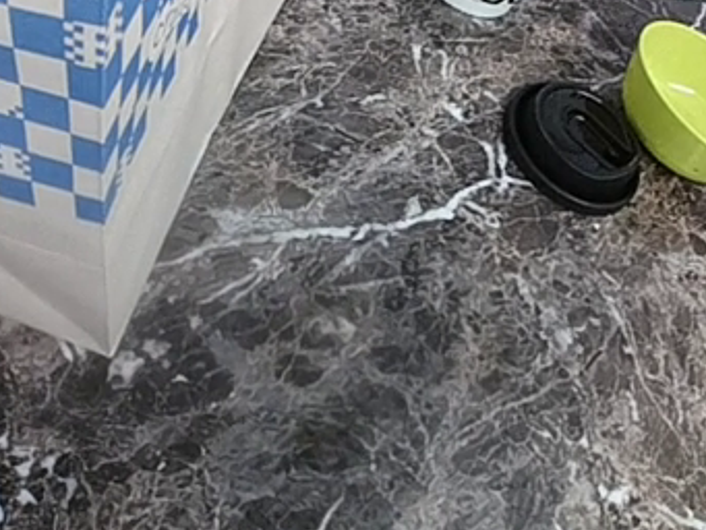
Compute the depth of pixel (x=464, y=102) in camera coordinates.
388 millimetres or so.

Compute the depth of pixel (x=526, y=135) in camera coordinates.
373 millimetres or so.

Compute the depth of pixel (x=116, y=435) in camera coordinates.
252 millimetres or so.

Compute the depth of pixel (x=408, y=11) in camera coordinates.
413 millimetres or so.

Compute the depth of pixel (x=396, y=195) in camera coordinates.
342 millimetres or so.

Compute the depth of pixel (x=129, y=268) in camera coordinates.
235 millimetres or so.

